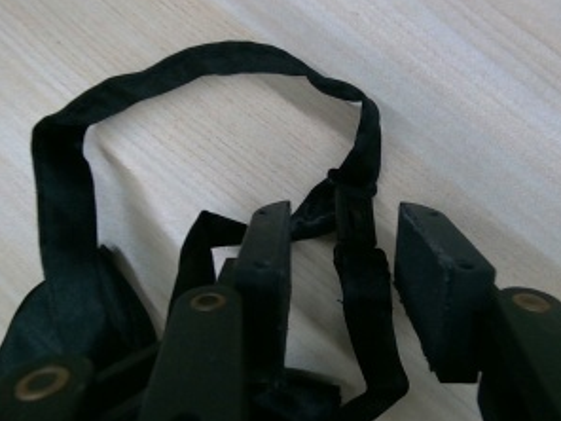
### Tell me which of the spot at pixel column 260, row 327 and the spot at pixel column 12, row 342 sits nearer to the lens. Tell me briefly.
The spot at pixel column 260, row 327, I think.

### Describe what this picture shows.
Two black gripper jaws are held over a dark fabric strap with a small buckle, which lies in a loop on a pale, wood-grained surface.

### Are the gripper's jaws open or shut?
Open

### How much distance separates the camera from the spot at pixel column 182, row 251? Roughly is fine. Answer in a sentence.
The spot at pixel column 182, row 251 sits about 103 millimetres away.

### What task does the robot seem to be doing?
Reaching to grip a dark strap

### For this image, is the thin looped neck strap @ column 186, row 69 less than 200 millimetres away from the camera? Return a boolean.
true

